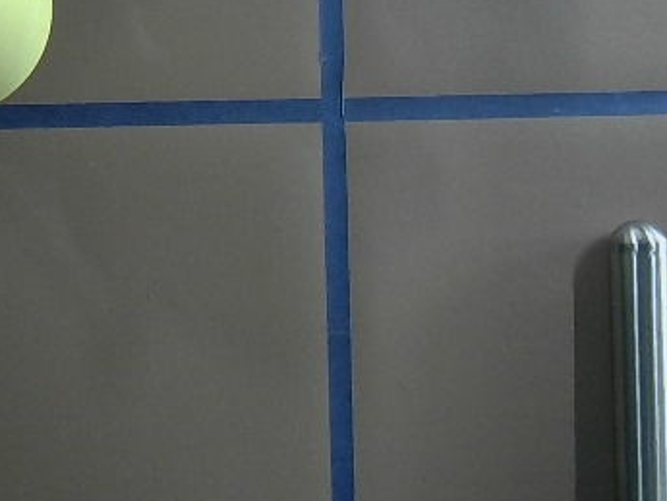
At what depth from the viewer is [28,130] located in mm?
370

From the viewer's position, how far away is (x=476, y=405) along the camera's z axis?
0.380 m

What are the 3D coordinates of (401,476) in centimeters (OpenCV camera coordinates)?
(2.9, 9.6, 38.3)

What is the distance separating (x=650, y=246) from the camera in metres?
0.357

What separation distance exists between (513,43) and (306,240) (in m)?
0.118

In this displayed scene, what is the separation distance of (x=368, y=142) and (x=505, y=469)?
0.150 m

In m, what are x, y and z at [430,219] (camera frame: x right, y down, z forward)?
(0.040, -0.013, 0.373)

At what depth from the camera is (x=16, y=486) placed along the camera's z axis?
0.384 m

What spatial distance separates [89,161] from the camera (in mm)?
371

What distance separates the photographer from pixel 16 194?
373mm

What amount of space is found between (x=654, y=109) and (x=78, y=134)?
0.238 m

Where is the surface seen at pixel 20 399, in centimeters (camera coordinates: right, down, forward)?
(-13.0, 6.2, 38.0)

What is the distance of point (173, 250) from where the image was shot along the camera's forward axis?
1.229ft

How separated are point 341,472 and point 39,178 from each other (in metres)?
0.175

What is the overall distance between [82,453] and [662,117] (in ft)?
0.918

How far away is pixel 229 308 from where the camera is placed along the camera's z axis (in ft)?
1.236

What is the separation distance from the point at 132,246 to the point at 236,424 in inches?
3.39

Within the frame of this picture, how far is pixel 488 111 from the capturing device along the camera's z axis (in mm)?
370
